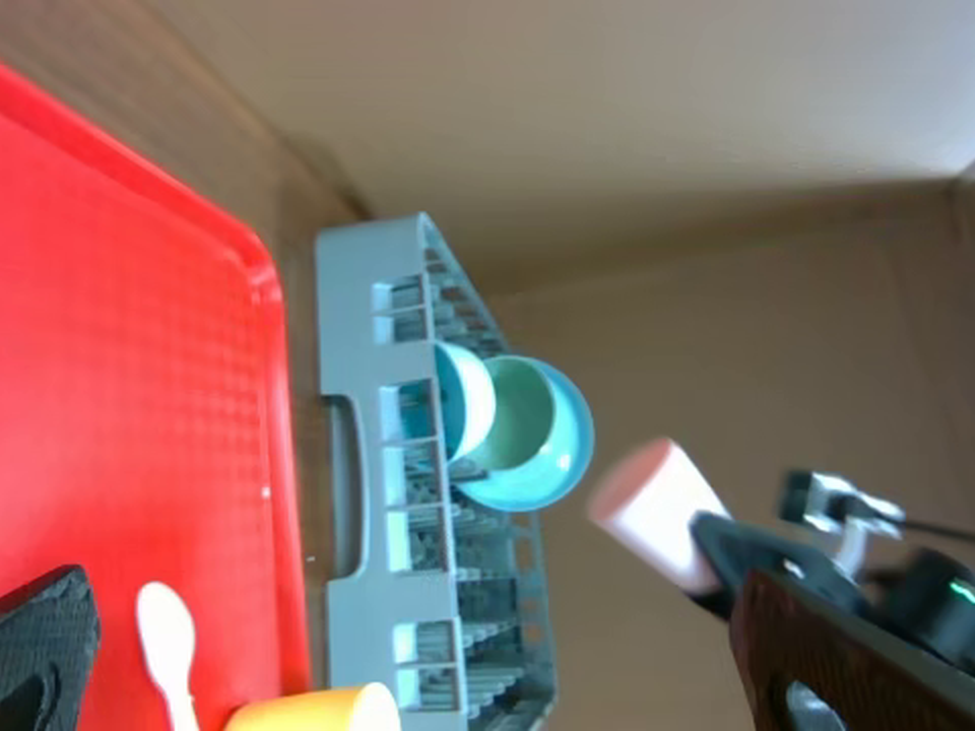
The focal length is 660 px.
Measured at the fingertips, my distance to the red tray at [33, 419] is 0.249 m.
In the gripper's forward direction, the gap from the tips to the dishwasher rack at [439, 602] measures 0.288 m.
For the arm to point straight at the dishwasher rack, its up/down shift in the gripper's own frame is 0.296 m down.
For alignment with the dishwasher rack, the direction of travel is right.
